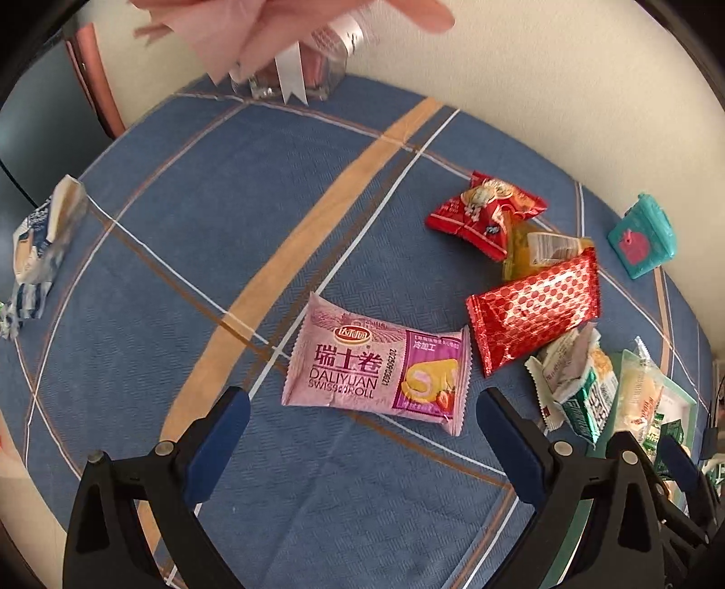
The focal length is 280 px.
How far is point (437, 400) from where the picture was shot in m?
0.14

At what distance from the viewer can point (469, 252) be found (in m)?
0.20

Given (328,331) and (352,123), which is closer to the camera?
(328,331)

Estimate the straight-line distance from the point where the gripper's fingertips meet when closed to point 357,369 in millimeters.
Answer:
8

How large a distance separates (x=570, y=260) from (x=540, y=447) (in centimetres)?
15.2

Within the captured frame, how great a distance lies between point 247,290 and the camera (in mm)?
177

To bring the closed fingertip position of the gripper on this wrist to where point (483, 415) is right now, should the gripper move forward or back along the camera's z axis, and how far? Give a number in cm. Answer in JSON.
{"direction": "back", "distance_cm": 3.3}

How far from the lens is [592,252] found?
150 millimetres

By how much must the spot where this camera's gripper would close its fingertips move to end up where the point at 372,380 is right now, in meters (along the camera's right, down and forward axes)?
(0.006, 0.000, 0.006)

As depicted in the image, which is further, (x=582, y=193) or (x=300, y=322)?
(x=582, y=193)

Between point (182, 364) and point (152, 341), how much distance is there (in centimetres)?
3.3

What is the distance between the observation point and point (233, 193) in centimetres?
20.5

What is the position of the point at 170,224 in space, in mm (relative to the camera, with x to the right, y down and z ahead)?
(-164, -74, 190)

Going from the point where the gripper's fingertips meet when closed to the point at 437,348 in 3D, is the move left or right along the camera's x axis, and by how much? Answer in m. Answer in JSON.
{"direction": "right", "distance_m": 0.041}

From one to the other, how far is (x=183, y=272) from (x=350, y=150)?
183 mm

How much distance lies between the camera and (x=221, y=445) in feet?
0.25

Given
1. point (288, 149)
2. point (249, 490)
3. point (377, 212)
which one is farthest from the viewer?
point (288, 149)

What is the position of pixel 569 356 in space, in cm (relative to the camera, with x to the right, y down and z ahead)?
(14.5, 3.2, 15.2)

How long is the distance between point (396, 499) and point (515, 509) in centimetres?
9.5

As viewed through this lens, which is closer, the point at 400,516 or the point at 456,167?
the point at 400,516

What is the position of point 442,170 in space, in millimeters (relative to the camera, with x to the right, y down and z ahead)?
(78, -134, 232)

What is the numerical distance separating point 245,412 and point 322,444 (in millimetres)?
70

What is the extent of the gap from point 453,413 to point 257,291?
145 mm

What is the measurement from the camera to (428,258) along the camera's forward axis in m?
0.20

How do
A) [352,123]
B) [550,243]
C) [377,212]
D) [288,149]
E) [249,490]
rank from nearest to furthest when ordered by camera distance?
[249,490]
[550,243]
[377,212]
[288,149]
[352,123]

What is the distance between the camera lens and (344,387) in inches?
5.35

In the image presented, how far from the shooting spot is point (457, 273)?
19.6 cm
